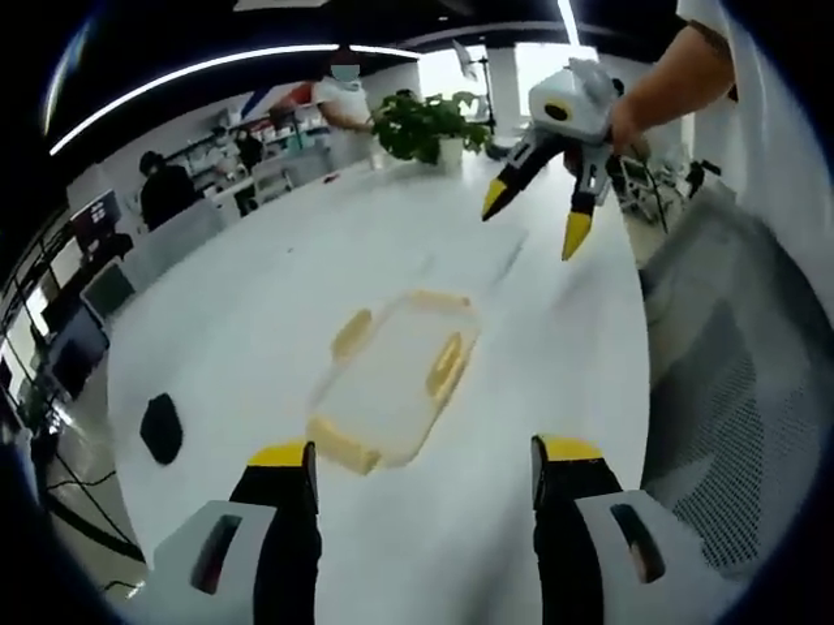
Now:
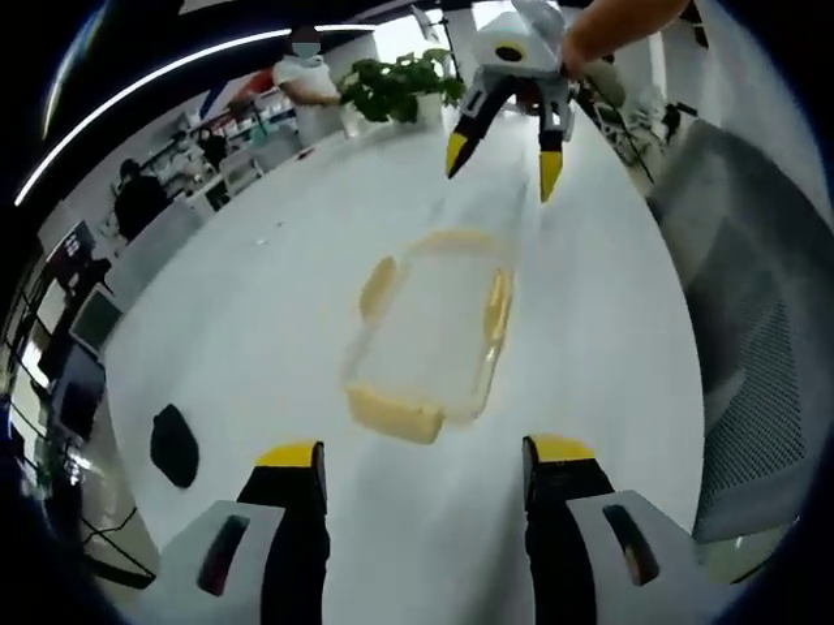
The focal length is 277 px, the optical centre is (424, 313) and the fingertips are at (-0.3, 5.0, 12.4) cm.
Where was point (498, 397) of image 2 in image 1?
[430, 448]
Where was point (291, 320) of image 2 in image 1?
[279, 344]
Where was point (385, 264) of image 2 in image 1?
[361, 316]
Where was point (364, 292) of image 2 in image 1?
[338, 337]
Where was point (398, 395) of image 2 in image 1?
[347, 430]
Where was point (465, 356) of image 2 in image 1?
[407, 409]
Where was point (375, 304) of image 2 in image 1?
[347, 347]
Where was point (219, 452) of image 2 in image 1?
[201, 441]
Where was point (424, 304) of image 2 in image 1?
[389, 355]
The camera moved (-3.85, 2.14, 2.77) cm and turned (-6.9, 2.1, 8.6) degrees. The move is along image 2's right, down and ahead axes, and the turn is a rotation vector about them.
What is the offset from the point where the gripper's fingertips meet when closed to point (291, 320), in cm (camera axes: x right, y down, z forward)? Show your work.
Match in image 1: (279, 344)
Lens distortion: too large to triangulate
Depth by eye ≈ 26.0 cm
Right of the camera ≈ -13.6 cm
Down from the camera ≈ 0.7 cm
From the fingertips = (right, down, depth) - fingertips = (-13.6, 0.7, 26.0) - (-0.3, 5.0, 12.4) = (-13.3, -4.3, 13.6) cm
Would the fingertips close on that exact spot? no
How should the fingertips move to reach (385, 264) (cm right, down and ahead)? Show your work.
Match in image 1: (361, 316)
Lens distortion: small
With the camera's turn undone = (361, 316) rotated by (6.9, -2.1, -8.6) degrees = (349, 293)
Disparity in x = 349 - 385 = -36 px
Pixels from centre = 349 - 424 = -75 px
Depth = (focal length * move right - pixels from centre * move ahead) / disparity = (277 * (-3.85) - (-75) * 2.77) / (-36) = (-1066.45 - (-207.75)) / (-36) = -858.7 / (-36) = 23.9 cm
Right of the camera = (x - centre x) * depth / focal length = (385 - 424) * 23.9 / 277 = -3.4 cm
Down from the camera = (y - centre y) * depth / focal length = (264 - 313) * 23.9 / 277 = -4.2 cm
From the fingertips = (right, down, depth) - fingertips = (-3.4, -4.2, 23.9) - (-0.3, 5.0, 12.4) = (-3.1, -9.2, 11.5) cm
Would the fingertips close on that exact spot? no
